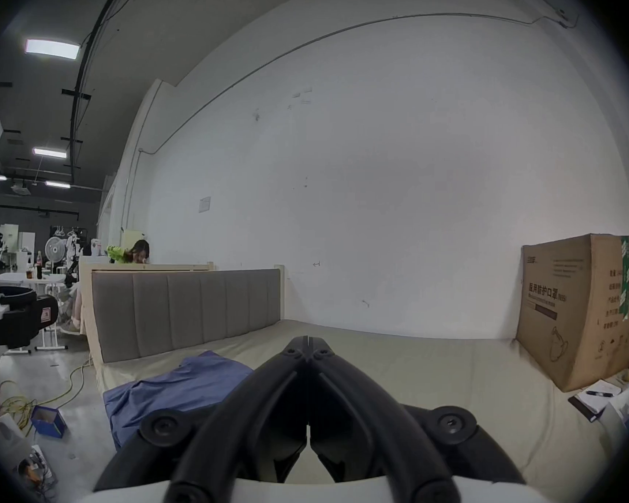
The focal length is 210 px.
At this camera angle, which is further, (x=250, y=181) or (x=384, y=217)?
(x=250, y=181)

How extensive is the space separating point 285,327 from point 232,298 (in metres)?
0.399

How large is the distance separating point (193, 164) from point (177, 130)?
4.861ft

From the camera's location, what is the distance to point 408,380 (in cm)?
58.1

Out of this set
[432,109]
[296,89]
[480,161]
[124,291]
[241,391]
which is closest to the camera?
[241,391]

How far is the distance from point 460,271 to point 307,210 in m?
1.032

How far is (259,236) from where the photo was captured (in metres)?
1.619

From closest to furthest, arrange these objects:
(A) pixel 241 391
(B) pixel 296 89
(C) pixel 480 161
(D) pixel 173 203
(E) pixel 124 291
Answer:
(A) pixel 241 391 < (E) pixel 124 291 < (C) pixel 480 161 < (B) pixel 296 89 < (D) pixel 173 203

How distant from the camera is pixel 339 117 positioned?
1322 millimetres

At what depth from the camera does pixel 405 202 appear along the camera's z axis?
1.102 metres

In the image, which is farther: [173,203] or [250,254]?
[173,203]

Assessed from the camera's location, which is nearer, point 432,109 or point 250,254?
point 432,109

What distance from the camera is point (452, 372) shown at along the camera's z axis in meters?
0.578

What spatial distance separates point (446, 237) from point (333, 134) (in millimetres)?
1017

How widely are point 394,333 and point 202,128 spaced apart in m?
3.227

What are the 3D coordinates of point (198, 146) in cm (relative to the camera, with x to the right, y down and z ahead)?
(-156.4, -144.2, 231.0)

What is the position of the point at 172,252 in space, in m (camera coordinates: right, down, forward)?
(-1.978, 0.014, 2.468)

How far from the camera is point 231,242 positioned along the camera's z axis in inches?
70.44

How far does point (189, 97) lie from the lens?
107.19 inches

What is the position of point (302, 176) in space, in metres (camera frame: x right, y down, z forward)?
(-0.082, -0.541, 1.446)

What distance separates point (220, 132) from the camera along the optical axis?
2065 millimetres

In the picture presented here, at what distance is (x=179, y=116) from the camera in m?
2.837

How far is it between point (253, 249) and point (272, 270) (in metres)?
0.391
